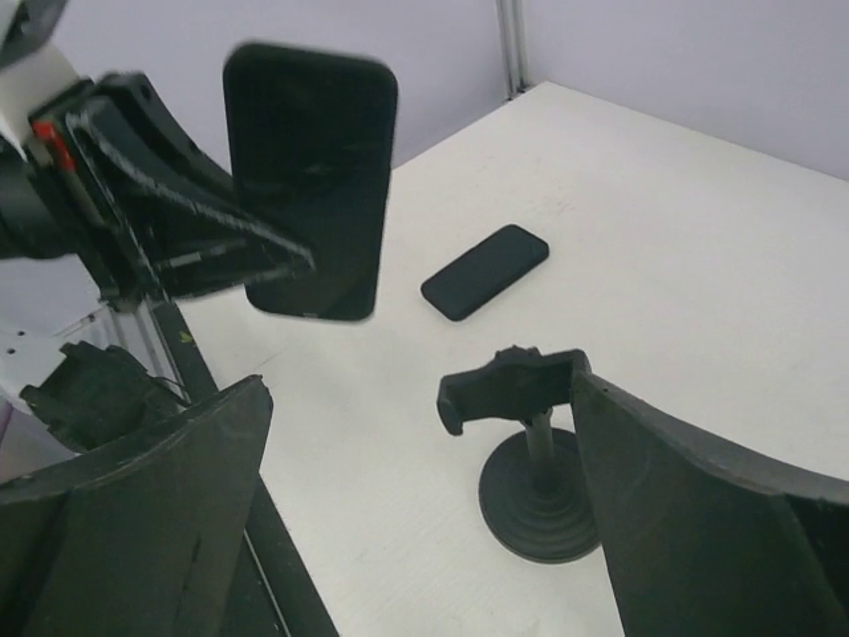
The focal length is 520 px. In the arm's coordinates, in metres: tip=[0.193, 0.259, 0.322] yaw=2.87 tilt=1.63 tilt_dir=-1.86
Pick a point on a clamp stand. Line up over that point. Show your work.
Clamp stand: pixel (532, 491)
Spot straight below the gripper: (522, 632)
Error right in the image ≈ 0.021 m
Error up in the image ≈ 0.096 m
Image right, in the arm's axes = (cos(yaw), sin(yaw)) = (cos(2.87), sin(2.87)) = (-0.963, 0.268)
Image up, in the arm's axes = (-sin(yaw), cos(yaw)) = (-0.268, -0.963)
Move = error right * image right + error up * image up = 0.021 * (-0.963, 0.268) + 0.096 * (-0.268, -0.963) = (-0.046, -0.087) m
Goal = tip + move = (0.193, 0.259) + (-0.046, -0.087) = (0.147, 0.172) m
Length of the move = sqrt((-0.046)^2 + (-0.087)^2) = 0.098 m
Lined up to begin with (within 0.02 m)? 0.098 >= 0.02, so no
